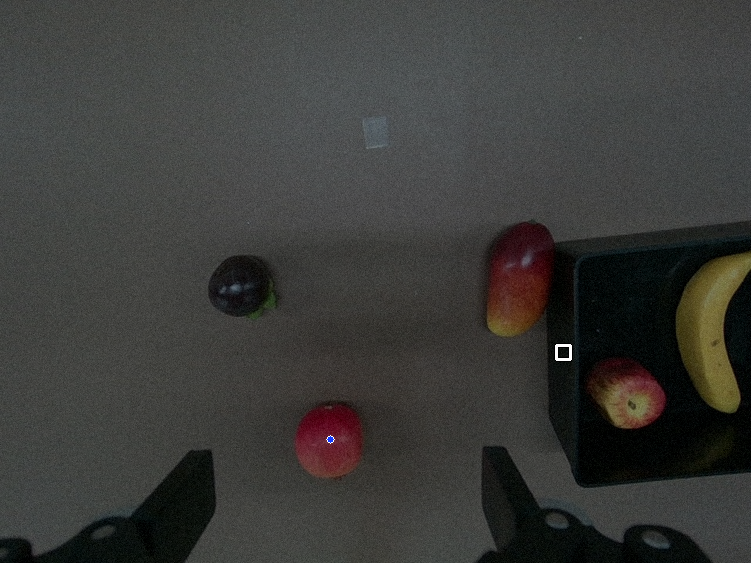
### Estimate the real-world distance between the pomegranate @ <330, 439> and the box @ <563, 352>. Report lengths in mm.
255

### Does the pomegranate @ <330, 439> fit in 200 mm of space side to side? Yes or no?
yes

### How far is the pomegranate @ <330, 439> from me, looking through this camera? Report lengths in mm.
478

